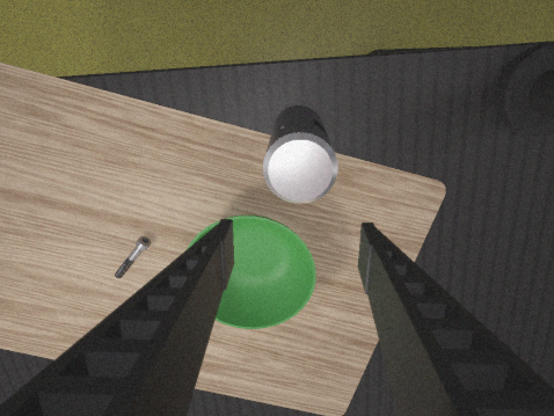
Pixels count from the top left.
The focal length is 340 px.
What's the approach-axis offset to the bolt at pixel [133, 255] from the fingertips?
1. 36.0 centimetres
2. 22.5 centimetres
2

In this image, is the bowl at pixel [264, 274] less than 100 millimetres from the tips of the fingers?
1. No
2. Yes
1

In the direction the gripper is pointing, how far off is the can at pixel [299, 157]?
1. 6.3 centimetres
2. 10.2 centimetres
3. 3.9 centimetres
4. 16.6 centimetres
2

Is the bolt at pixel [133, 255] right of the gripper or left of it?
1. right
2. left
2

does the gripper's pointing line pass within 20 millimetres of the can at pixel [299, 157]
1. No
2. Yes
2

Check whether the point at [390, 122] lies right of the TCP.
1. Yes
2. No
1

